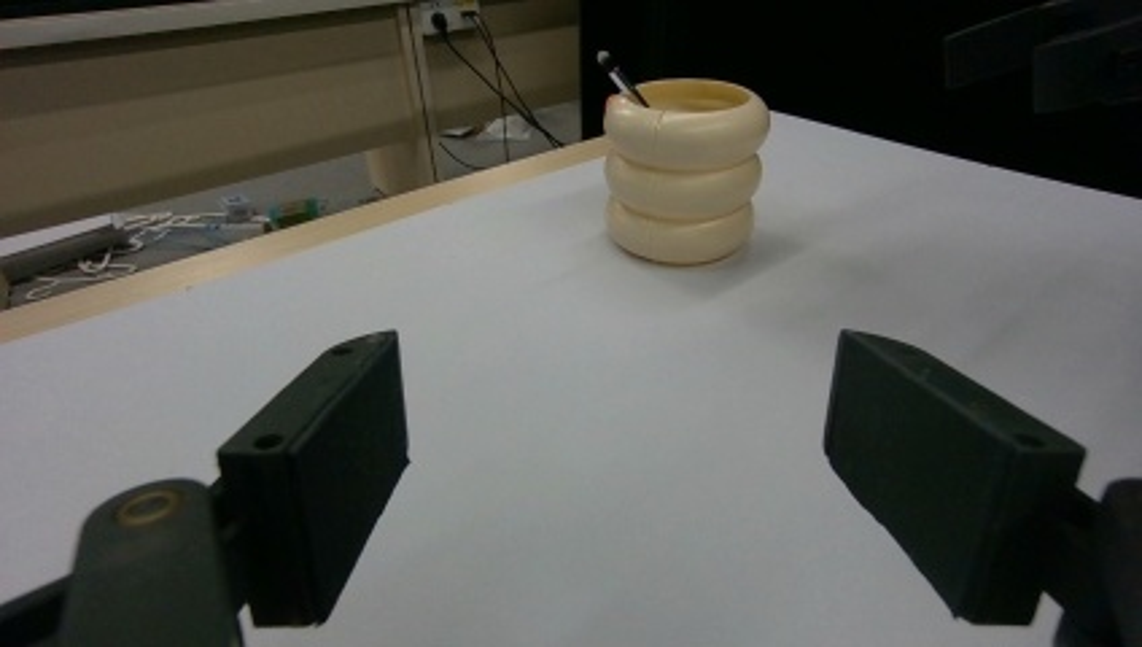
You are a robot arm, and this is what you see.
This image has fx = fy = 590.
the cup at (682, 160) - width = 9.9 centimeters
